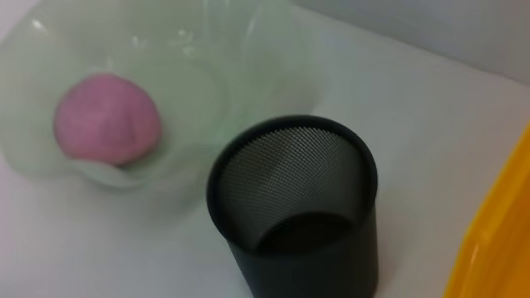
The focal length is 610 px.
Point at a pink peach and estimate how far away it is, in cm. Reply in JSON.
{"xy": [106, 119], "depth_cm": 39.0}
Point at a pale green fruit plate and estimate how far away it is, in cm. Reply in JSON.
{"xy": [234, 32], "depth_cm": 47.4}
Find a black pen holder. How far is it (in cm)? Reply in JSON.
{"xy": [299, 226], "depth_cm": 38.7}
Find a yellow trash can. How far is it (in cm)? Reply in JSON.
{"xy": [527, 277], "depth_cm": 35.8}
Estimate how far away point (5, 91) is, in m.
0.431
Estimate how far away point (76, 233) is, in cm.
40.9
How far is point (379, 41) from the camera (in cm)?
47.8
